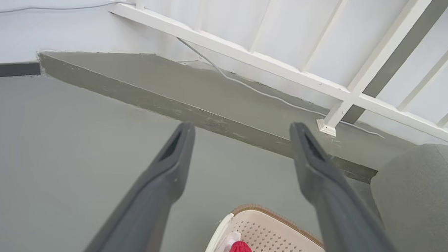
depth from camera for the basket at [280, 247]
53.3cm.
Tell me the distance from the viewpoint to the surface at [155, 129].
76.6cm.
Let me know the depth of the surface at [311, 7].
74.6cm.
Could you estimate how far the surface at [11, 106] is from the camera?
66.1cm.
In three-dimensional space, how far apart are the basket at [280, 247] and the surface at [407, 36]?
89.7cm.
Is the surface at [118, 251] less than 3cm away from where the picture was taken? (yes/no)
No.
